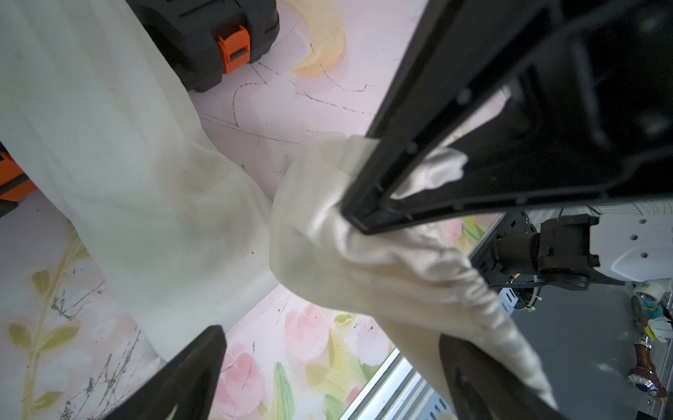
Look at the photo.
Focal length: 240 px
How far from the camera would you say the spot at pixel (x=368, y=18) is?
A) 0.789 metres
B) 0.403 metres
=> B) 0.403 metres
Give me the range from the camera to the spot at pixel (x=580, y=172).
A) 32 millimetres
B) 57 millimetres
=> B) 57 millimetres
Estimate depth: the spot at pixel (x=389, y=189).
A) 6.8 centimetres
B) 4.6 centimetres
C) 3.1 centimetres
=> A) 6.8 centimetres
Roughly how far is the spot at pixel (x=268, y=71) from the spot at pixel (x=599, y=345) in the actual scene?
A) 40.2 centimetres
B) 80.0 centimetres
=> B) 80.0 centimetres
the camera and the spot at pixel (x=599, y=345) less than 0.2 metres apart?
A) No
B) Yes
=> A) No
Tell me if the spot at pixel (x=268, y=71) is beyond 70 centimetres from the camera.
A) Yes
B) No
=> B) No
